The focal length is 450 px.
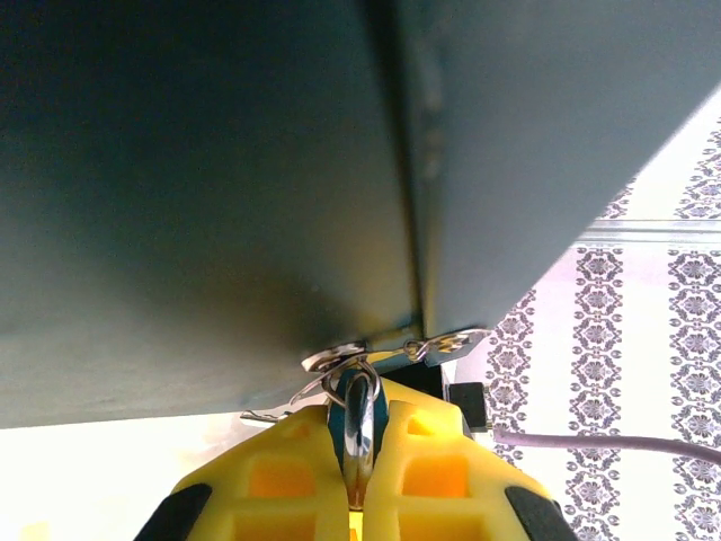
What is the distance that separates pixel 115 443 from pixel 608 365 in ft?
2.395

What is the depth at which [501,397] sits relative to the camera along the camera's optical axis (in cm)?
73.6

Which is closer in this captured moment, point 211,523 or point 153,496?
point 211,523

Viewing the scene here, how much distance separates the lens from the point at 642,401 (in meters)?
0.659

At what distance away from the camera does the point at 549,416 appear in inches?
27.54

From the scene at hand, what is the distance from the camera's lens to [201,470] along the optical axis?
0.067 meters

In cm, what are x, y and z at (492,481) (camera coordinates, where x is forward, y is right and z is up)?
(6.4, 2.0, -3.0)

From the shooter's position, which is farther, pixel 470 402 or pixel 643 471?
pixel 643 471

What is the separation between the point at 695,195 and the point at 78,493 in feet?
2.632

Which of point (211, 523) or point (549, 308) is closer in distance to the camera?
point (211, 523)

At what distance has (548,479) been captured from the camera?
26.22 inches

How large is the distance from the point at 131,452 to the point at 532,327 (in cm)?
71.2

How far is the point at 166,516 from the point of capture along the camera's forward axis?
2.18 inches

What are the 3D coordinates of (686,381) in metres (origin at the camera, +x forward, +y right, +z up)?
(0.648, 0.494, -0.159)

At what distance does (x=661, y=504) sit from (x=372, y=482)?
74.5 cm

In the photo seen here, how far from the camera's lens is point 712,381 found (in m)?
0.636

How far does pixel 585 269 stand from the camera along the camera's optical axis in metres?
0.763

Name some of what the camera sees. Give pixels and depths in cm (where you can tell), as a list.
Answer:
- teal padlock [358,440]: 7.4 cm
- dark box [203,192]
